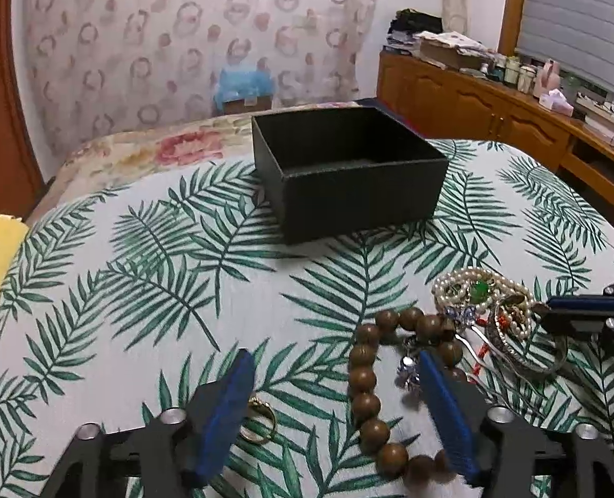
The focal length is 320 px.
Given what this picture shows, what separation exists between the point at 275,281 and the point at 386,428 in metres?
0.113

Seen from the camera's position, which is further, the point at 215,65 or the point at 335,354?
the point at 215,65

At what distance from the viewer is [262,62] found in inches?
70.73

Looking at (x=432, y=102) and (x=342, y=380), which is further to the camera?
(x=432, y=102)

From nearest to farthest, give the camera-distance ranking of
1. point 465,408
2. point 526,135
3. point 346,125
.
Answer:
point 465,408
point 346,125
point 526,135

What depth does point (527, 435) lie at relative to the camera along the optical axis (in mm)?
54

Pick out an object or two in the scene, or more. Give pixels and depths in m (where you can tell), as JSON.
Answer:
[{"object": "brown wooden bead bracelet", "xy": [369, 386]}, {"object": "box", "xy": [348, 172], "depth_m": 0.195}, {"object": "cloth", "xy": [133, 284], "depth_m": 0.198}]

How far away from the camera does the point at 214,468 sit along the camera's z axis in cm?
6.5

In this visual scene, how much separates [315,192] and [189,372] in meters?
0.131

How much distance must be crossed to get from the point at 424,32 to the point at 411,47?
0.691 feet

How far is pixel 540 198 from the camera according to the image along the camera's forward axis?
0.961 feet

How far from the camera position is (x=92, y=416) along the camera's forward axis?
0.126 meters

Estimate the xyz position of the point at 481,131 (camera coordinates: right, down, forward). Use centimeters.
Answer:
(85.9, -61.6, 134.1)

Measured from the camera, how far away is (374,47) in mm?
1916

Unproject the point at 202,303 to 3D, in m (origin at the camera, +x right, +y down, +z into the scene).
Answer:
(-0.066, 0.033, 0.187)

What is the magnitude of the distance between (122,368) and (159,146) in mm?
1150

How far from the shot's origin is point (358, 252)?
219 millimetres

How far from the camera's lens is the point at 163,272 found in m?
0.207
